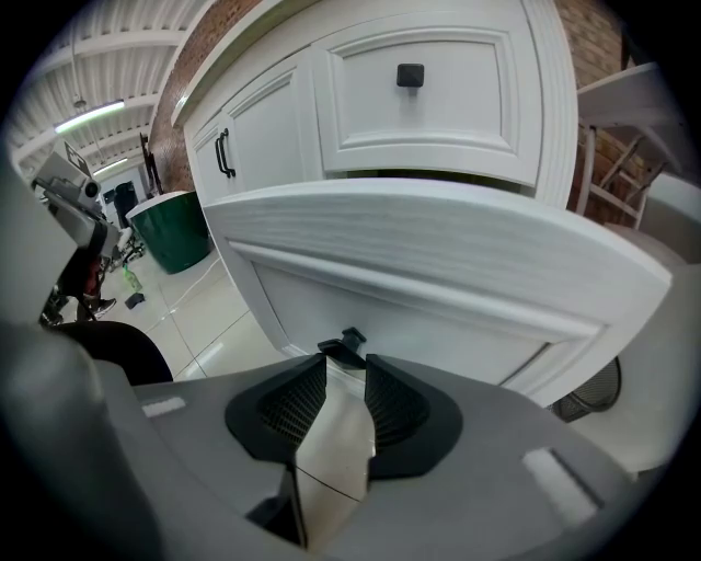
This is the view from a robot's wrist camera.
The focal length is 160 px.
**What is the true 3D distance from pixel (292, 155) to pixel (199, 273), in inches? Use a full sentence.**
The actual distance between pixel (292, 155) and pixel (199, 273) is close to 45.2 in.

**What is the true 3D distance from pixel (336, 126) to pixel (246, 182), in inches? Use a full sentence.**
The actual distance between pixel (336, 126) and pixel (246, 182) is close to 10.7 in.

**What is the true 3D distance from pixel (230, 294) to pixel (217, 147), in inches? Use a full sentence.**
The actual distance between pixel (230, 294) and pixel (217, 147) is close to 24.6 in.

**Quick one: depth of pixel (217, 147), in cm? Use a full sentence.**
Looking through the camera, pixel (217, 147) is about 29.6 cm away.

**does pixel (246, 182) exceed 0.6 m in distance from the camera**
No.

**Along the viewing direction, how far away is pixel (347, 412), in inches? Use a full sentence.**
Measured from the camera, pixel (347, 412) is 12.6 in away.

